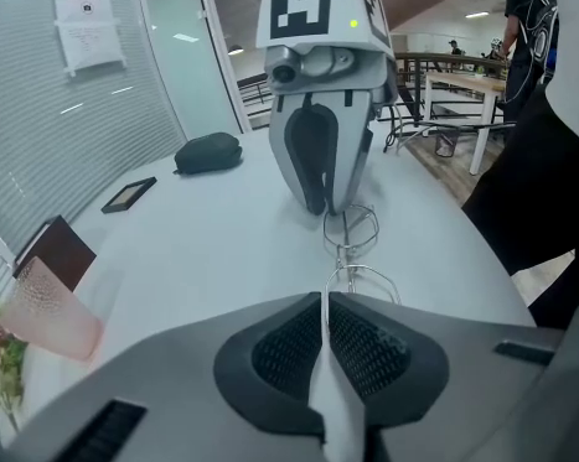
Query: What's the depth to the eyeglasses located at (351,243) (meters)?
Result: 0.159 m
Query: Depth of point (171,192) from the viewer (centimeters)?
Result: 35.7 cm
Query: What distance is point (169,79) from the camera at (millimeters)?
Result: 888 mm
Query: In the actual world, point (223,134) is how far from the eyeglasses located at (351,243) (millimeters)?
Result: 316 mm
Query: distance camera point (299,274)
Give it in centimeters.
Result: 15.6 cm
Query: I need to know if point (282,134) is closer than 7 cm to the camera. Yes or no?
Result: No
